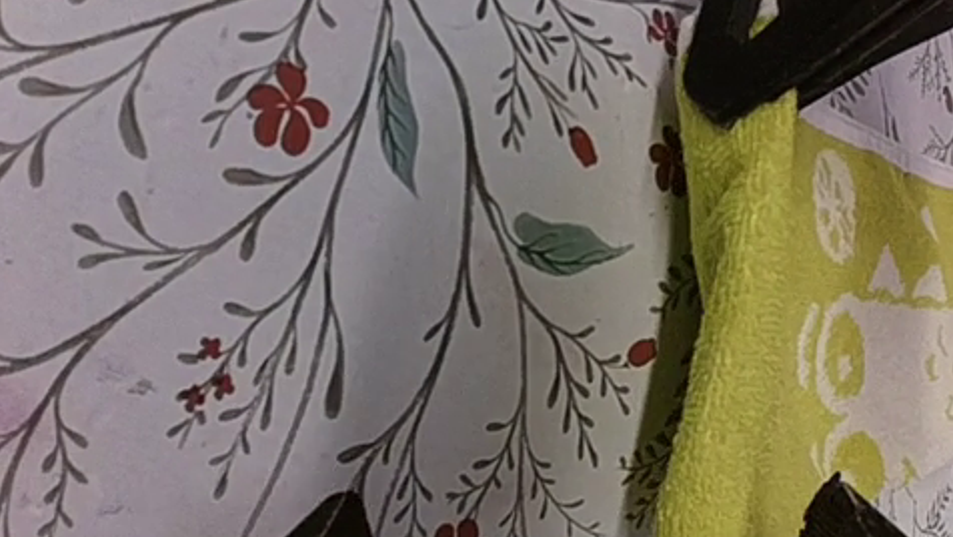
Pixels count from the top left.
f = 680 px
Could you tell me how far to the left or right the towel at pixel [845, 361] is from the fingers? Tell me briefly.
About 8.1 centimeters to the right.
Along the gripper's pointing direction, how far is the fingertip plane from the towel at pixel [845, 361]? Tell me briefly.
Around 9.0 centimeters forward.
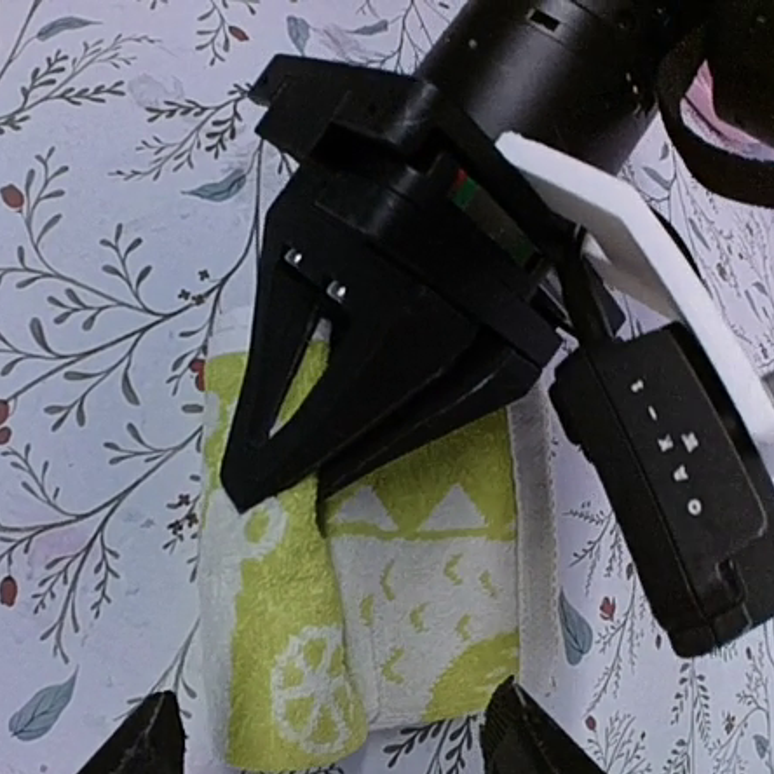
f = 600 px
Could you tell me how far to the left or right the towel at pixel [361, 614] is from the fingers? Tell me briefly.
About 0.9 centimeters to the right.
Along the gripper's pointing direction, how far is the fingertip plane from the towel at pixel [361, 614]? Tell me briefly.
Around 6.6 centimeters forward.
